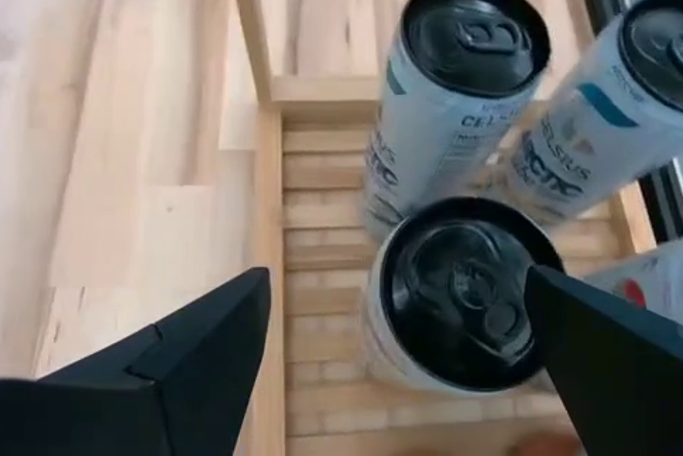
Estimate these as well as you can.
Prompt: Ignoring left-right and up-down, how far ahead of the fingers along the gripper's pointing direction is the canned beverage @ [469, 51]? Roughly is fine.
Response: about 7 centimetres

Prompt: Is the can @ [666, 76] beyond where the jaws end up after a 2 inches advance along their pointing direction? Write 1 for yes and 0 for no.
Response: 1

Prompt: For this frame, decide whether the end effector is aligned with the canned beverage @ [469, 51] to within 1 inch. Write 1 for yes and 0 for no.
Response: 0

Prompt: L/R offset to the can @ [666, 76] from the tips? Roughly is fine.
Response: right by 10 centimetres

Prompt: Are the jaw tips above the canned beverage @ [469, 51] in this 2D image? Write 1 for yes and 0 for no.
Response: 0

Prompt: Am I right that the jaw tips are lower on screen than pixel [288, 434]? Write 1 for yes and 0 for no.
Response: 0

